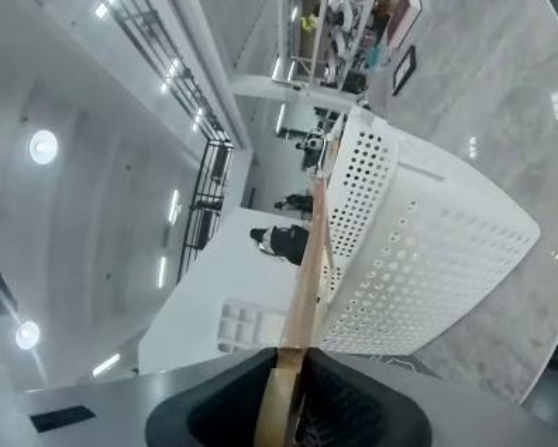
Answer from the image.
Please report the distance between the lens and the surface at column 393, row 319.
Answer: about 0.23 m
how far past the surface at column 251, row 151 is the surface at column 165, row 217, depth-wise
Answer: about 0.86 m
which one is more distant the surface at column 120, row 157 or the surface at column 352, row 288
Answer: the surface at column 120, row 157
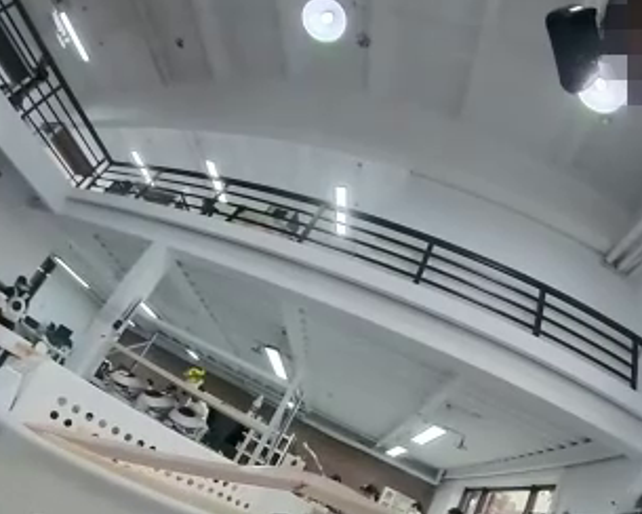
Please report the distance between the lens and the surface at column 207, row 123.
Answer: about 5.30 m
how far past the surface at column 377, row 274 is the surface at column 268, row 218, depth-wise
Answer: about 1.05 m
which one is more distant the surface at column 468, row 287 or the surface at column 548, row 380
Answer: the surface at column 468, row 287
